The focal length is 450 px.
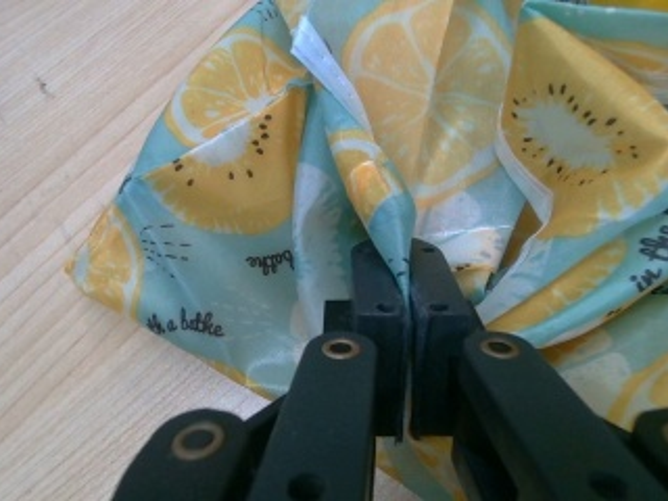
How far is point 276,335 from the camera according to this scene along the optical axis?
4.48 inches

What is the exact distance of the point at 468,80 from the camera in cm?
11.7

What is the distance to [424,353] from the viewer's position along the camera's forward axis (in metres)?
0.078

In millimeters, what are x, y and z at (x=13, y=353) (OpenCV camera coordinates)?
(-105, 34, 151)

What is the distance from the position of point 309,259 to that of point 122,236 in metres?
0.050

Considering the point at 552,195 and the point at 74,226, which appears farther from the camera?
the point at 74,226

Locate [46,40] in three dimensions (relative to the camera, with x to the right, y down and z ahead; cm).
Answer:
(-12.5, -9.1, 19.8)

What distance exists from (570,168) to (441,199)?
32mm

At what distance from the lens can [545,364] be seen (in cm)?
6.6

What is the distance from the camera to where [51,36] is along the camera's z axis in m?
0.199

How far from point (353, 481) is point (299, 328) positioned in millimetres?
68

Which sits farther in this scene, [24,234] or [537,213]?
[24,234]

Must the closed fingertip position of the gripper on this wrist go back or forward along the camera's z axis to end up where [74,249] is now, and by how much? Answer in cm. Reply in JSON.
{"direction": "forward", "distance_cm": 4.5}

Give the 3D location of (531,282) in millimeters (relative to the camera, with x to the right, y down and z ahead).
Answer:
(42, 7, 96)

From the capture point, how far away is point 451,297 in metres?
0.081

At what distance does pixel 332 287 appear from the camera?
0.110m

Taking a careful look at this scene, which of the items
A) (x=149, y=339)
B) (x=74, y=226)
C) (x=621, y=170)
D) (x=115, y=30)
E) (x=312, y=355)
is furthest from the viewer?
(x=115, y=30)

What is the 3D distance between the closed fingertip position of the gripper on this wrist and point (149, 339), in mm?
77

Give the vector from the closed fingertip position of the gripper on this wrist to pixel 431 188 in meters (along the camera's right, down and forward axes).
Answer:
(0.014, -0.024, 0.007)

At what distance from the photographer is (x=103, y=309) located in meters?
0.148

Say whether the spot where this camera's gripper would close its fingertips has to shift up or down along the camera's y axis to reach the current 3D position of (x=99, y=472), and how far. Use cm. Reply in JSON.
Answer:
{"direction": "down", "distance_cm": 5.6}

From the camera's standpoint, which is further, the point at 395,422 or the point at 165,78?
the point at 165,78

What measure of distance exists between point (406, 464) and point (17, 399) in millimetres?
127

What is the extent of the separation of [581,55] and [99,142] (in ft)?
0.527

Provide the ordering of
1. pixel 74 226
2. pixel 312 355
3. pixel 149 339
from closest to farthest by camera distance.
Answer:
1. pixel 312 355
2. pixel 149 339
3. pixel 74 226

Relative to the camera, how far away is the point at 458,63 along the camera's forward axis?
4.88 inches

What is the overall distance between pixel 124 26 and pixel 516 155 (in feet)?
0.553
